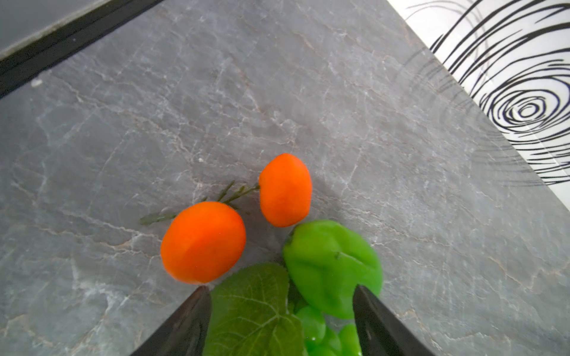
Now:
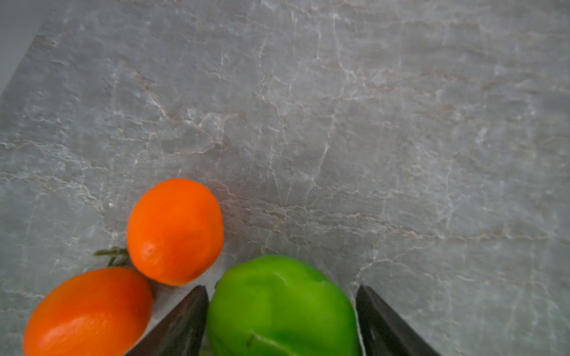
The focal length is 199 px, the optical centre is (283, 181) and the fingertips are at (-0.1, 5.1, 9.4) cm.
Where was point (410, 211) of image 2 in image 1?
[394, 217]
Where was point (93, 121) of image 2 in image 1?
[197, 90]
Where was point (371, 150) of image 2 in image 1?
[377, 175]
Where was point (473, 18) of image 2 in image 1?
[425, 124]
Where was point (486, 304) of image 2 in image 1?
[424, 279]
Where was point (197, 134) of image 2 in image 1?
[278, 130]
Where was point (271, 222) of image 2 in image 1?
[319, 204]
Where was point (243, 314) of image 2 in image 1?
[324, 243]
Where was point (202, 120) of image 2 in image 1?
[283, 122]
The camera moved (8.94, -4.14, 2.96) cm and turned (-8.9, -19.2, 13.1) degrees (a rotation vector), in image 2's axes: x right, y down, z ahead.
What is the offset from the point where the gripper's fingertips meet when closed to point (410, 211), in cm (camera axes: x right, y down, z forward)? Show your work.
In image 1: (394, 217)
Lens distortion: small
Corrected for the turn = (394, 217) rotated by (8.9, 19.2, -13.1) degrees = (509, 149)
Disparity in x = 509 − 410 = 99 px
Pixels from centre = 509 − 283 = 226 px
Depth = (focal length × move right − pixels from centre × move ahead) ÷ disparity = (199 × 8.94 − 226 × 2.96) ÷ 99 = (1779.06 − 668.96) ÷ 99 = 1110.1 ÷ 99 = 11.2 cm
Right of the camera = (x − centre x) × depth ÷ focal length = (410 − 283) × 11.2 ÷ 199 = 7.1 cm
Down from the camera = (y − centre y) × depth ÷ focal length = (211 − 181) × 11.2 ÷ 199 = 1.7 cm
Offset = (right, down, depth) − fingertips = (7.1, 1.7, 11.2) − (-0.1, 5.1, 9.4) = (7.2, -3.4, 1.8) cm
Between the fingers? no
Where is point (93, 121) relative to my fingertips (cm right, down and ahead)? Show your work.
In image 1: (197, 90)
Lens distortion: small
Corrected for the turn = (197, 90) rotated by (8.9, 19.2, -13.1) degrees = (244, 76)
Disparity in x = 244 − 93 = 151 px
Pixels from centre = 244 − 283 = -39 px
Depth = (focal length × move right − pixels from centre × move ahead) ÷ disparity = (199 × 8.94 − (-39) × 2.96) ÷ 151 = (1779.06 − (-115.44)) ÷ 151 = 1894.5 ÷ 151 = 12.5 cm
Right of the camera ≈ -11.9 cm
Down from the camera ≈ -3.5 cm
Offset = (right, down, depth) − fingertips = (-11.9, -3.5, 12.5) − (-0.1, 5.1, 9.4) = (-11.8, -8.6, 3.1) cm
Between the fingers? no
